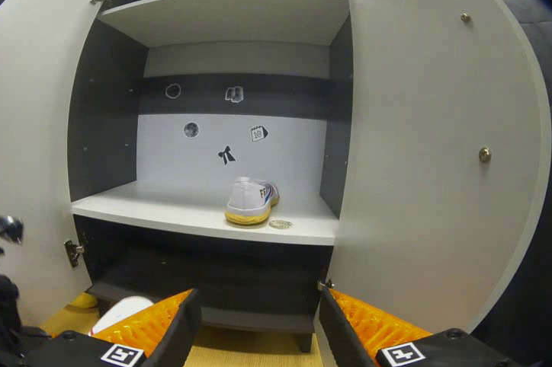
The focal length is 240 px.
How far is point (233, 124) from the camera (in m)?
0.558
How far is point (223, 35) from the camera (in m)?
0.470
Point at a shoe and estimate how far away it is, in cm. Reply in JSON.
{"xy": [254, 198], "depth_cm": 35.3}
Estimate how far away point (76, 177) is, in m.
0.367
